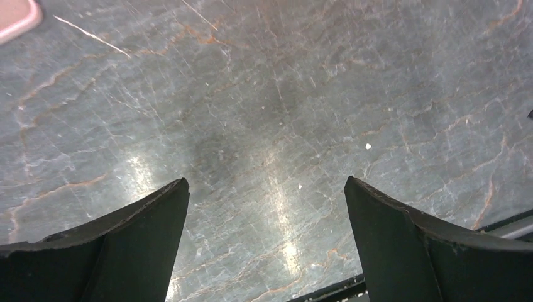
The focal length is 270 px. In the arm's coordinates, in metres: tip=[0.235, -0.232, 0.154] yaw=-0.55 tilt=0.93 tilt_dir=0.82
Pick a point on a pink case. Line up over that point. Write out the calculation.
Pink case: pixel (21, 15)
Going straight down, the gripper lands at: (233, 172)
Gap right in the picture ≈ -0.186 m
Gap up in the picture ≈ 0.138 m
Picture right, in the arm's axes = (cos(yaw), sin(yaw)) = (cos(-0.55), sin(-0.55)) = (0.853, -0.523)
Picture up, in the arm's axes = (-sin(yaw), cos(yaw)) = (0.523, 0.853)
Move = gap right * picture right + gap up * picture up = -0.186 * (0.853, -0.523) + 0.138 * (0.523, 0.853) = (-0.086, 0.215) m
Target = tip + move = (0.235, -0.232) + (-0.086, 0.215) = (0.149, -0.017) m
Length of the move = sqrt((-0.086)^2 + 0.215^2) = 0.232 m
Lined up before the move (within 0.02 m)? 0.232 >= 0.02, so no
